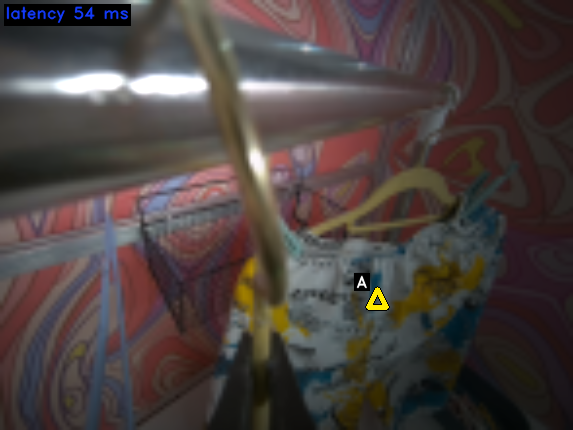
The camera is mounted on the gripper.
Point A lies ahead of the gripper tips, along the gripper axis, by 7 in.
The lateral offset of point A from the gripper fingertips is 6 in to the right.
